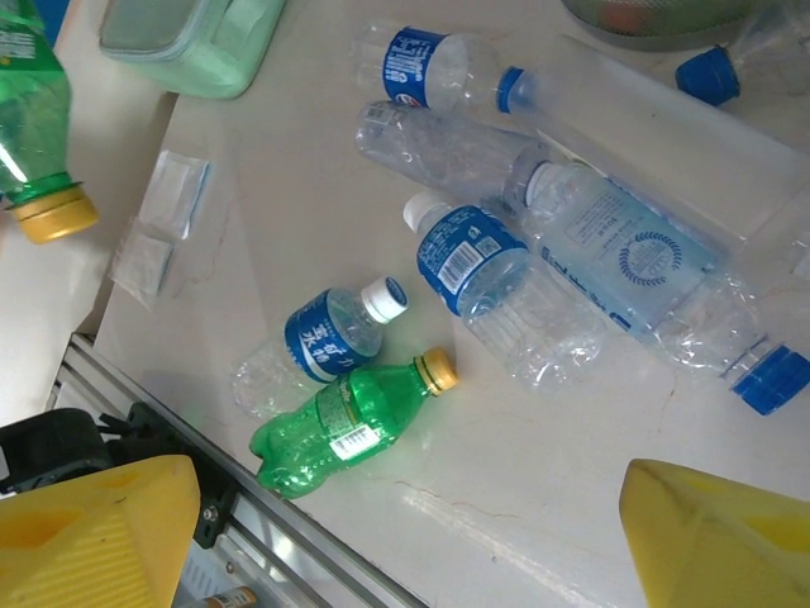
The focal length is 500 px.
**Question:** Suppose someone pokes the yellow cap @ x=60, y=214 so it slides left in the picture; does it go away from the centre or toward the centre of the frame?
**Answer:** away from the centre

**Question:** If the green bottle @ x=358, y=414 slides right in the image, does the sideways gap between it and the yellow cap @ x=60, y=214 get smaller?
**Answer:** no

